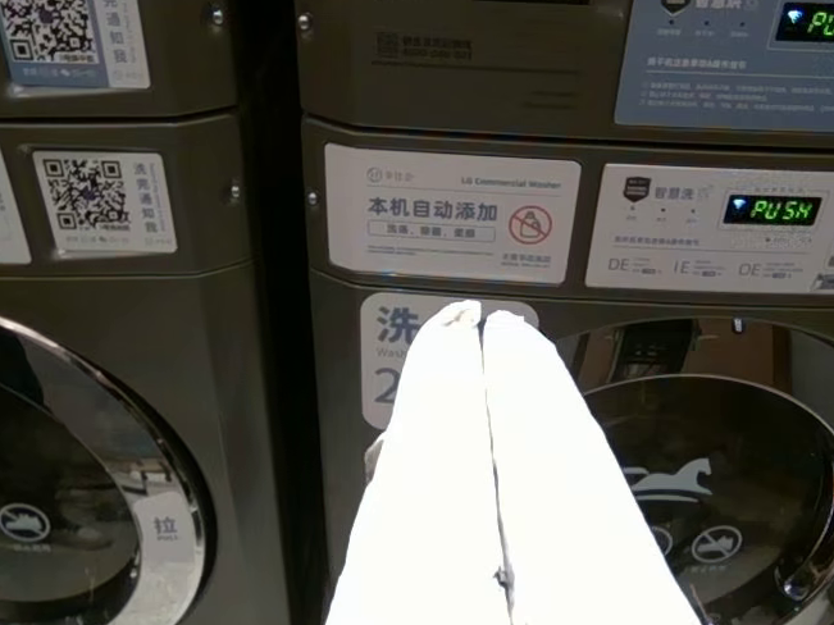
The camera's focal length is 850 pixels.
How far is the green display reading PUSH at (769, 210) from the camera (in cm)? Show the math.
Real size ≈ 7.2 cm
Edge pixels: (726, 209), (818, 212)
Size in the image = √((818 − 726)² + (212 − 209)²) = 92 px
Distance = focal length × real size / size in the image = 850 × 7.2 / 92 = 66.5 cm
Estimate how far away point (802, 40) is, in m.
0.566
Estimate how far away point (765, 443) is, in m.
0.824
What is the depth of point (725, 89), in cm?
58.9
